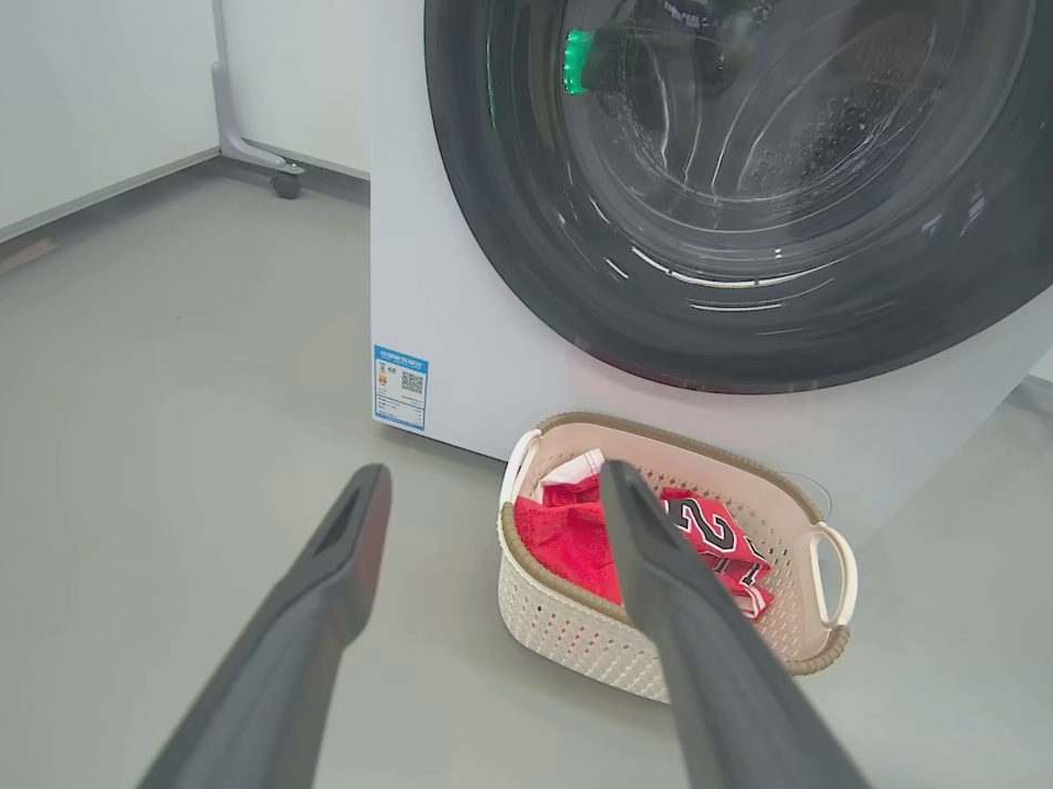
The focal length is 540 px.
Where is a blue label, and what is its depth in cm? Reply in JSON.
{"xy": [402, 387], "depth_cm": 62.4}
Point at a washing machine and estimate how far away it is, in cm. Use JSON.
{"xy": [442, 328], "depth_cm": 56.2}
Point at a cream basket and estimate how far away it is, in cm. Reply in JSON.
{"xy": [573, 637], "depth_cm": 45.9}
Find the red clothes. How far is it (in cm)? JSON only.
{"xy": [562, 547], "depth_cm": 49.1}
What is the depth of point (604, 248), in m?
0.473
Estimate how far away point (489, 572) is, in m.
0.556
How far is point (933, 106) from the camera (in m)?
0.373
